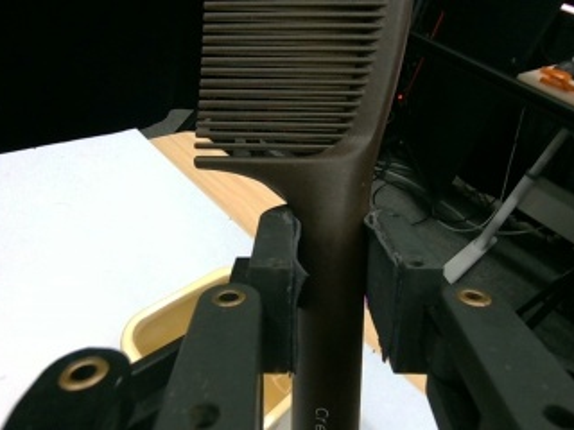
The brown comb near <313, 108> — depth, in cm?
It's about 8.6cm away.
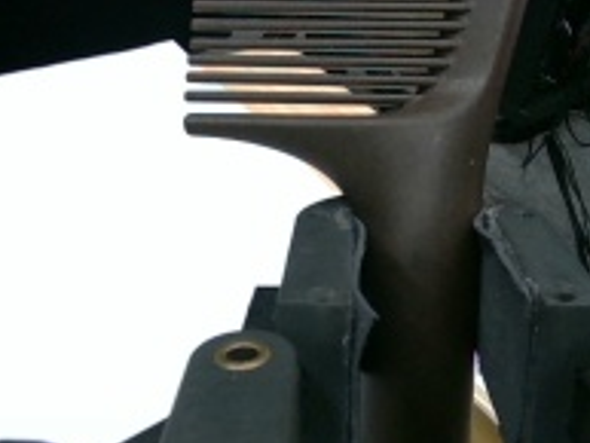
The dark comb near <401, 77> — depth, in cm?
It's about 8.6cm away.
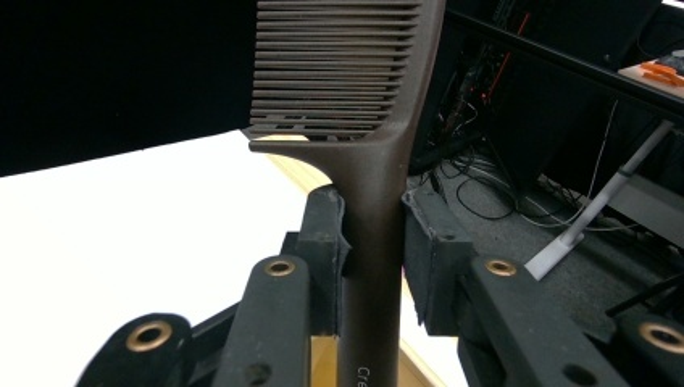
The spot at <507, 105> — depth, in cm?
It's about 160.9cm away.
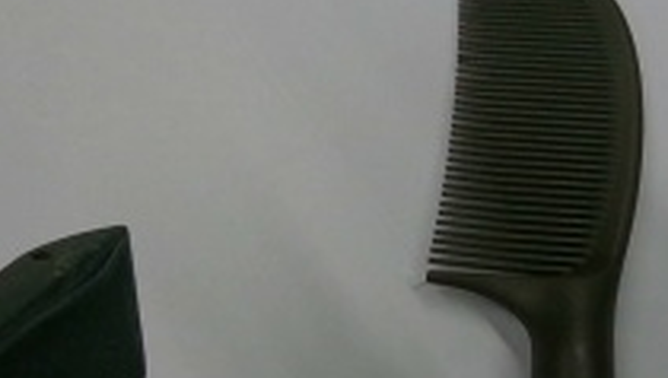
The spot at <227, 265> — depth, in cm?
It's about 17.9cm away.
